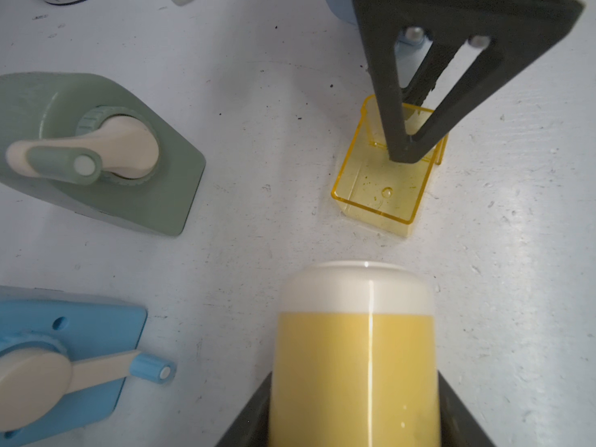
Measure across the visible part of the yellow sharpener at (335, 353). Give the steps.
Real size ~ 4.5 cm
Endpoints: (274, 353), (436, 353)
Apparent size = 436 - 274 = 162 px
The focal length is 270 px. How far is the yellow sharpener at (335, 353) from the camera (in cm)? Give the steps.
Depth = focal length * real size / apparent size = 270 * 4.5 / 162 = 7.5 cm
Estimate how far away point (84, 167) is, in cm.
9.3
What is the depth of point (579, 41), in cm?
17.2
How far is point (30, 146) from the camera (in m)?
0.09
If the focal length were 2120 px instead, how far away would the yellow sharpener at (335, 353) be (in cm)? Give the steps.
Depth = focal length * real size / apparent size = 2120 * 4.5 / 162 = 58.9 cm
